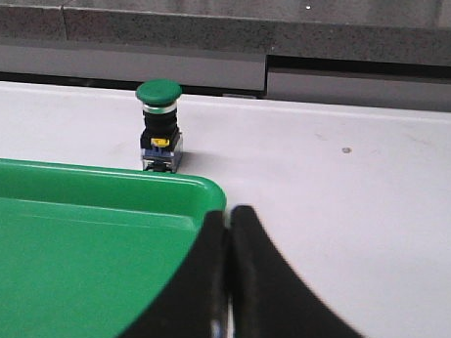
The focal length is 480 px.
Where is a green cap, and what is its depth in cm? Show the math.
Position in the image: (157, 91)
Opposite edges: (136, 92), (181, 92)
Apparent size = 181 − 136 = 45 px
Physical size ≈ 3.7 cm
Distance from the camera = focal length × physical size ÷ apparent size = 480 × 3.7 ÷ 45 = 39.5 cm
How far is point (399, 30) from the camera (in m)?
0.48
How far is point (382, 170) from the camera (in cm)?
43.6
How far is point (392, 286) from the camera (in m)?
0.32
